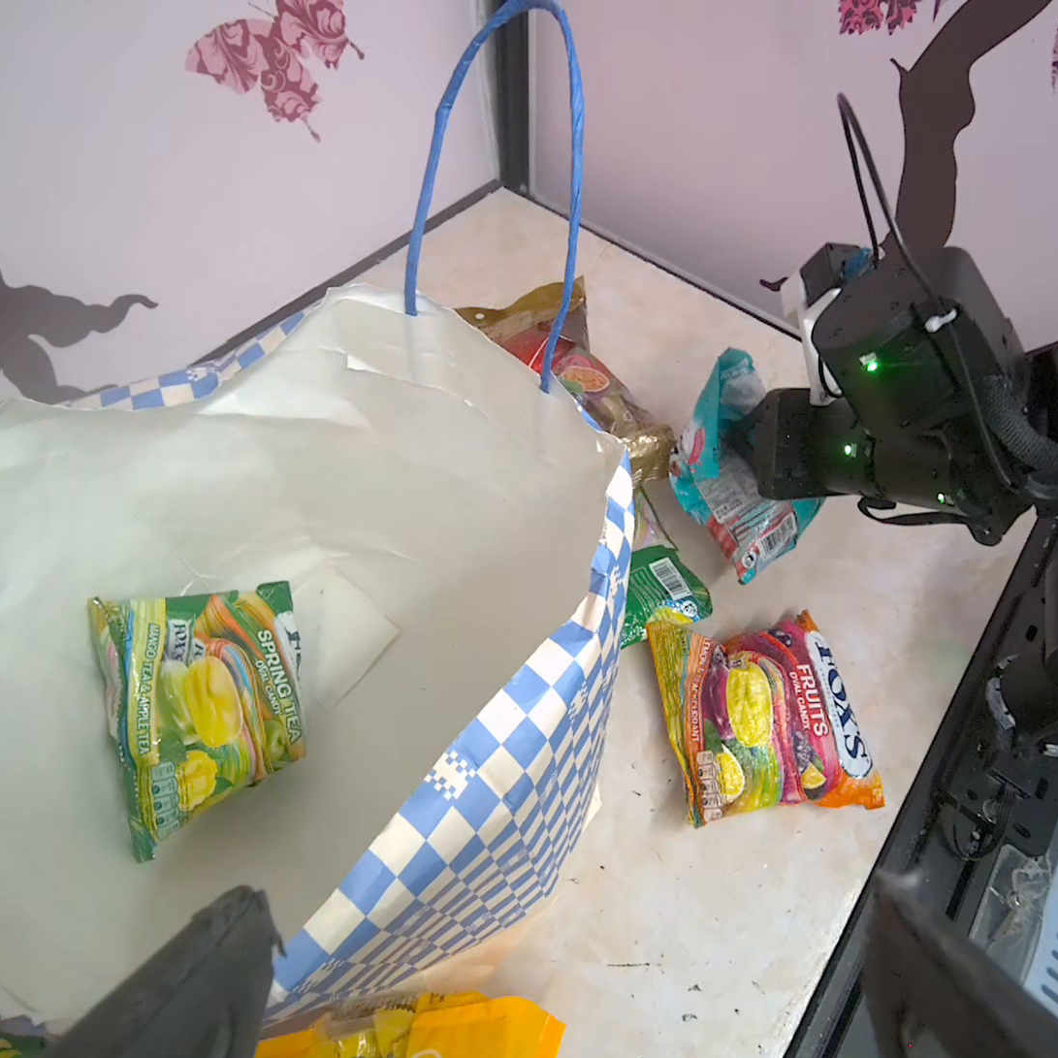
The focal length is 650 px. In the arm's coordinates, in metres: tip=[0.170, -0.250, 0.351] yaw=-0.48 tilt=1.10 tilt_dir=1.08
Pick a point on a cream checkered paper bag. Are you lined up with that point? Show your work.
Cream checkered paper bag: at (476, 768)
Going straight down, the gripper lands at: (549, 1022)
Error right in the image ≈ -0.023 m
Error up in the image ≈ 0.053 m
Image right, in the arm's axes = (cos(yaw), sin(yaw)) = (cos(-0.48), sin(-0.48)) = (0.887, -0.462)
Image up, in the arm's axes = (-sin(yaw), cos(yaw)) = (0.462, 0.887)
Move = error right · image right + error up · image up = -0.023 · (0.887, -0.462) + 0.053 · (0.462, 0.887) = (0.004, 0.058) m
New position = tip + move = (0.170, -0.250) + (0.004, 0.058) = (0.174, -0.192) m
Length of the move = √(0.004² + 0.058²) = 0.058 m
Lined up (within 0.02 m)? 0.058 ≥ 0.02, so no
